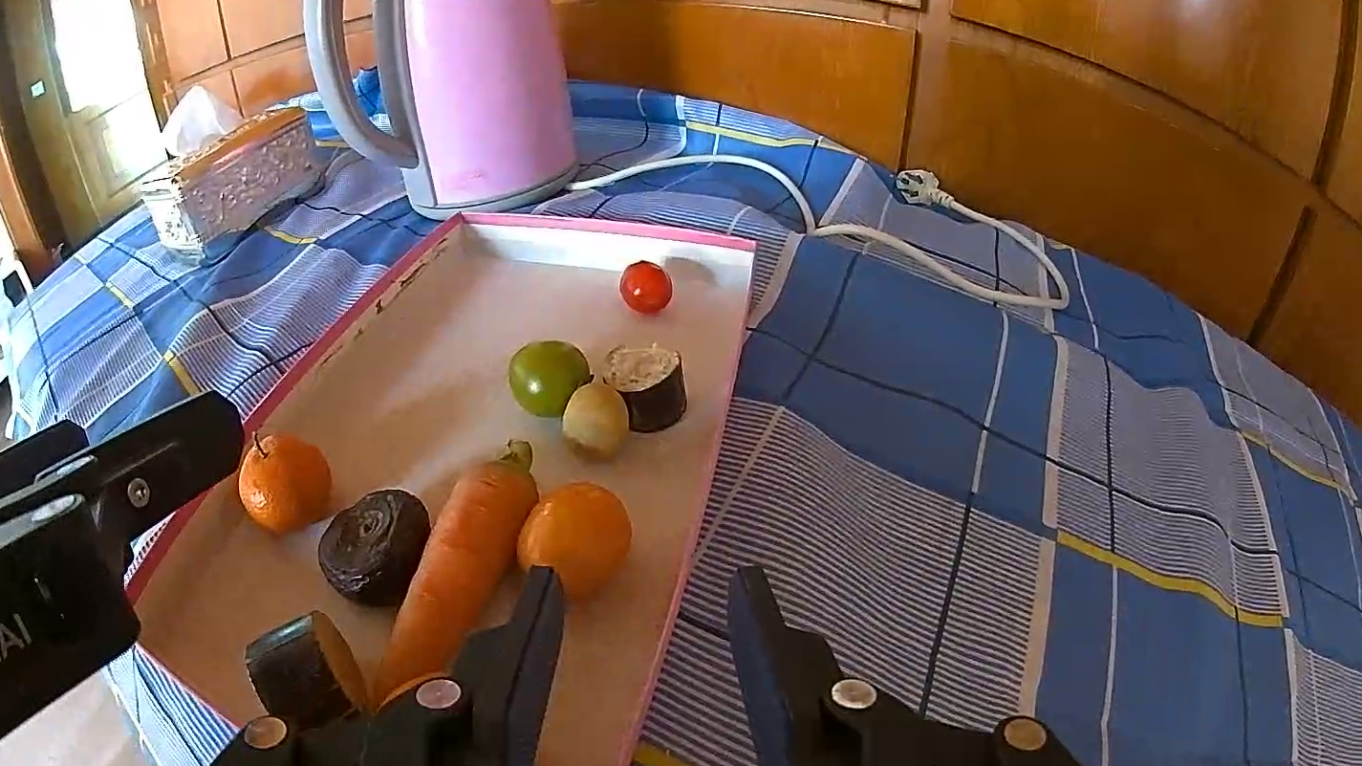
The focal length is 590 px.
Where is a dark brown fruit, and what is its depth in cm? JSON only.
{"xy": [372, 544], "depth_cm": 17.6}
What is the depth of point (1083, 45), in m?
0.281
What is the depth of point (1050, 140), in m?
0.348
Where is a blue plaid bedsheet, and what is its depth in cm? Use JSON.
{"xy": [1094, 518], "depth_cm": 21.0}
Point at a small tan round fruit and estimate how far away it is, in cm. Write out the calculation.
Location: (595, 424)
Opposite edges: (576, 452), (616, 391)
Apparent span = √((616 - 576)² + (452 - 391)²) = 73 px
Physical span ≈ 2.8 cm
Depth = focal length · physical span / apparent span = 590 · 2.8 / 73 = 22.6 cm
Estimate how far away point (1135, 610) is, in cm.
17.4
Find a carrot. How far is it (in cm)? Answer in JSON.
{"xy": [473, 540], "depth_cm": 17.5}
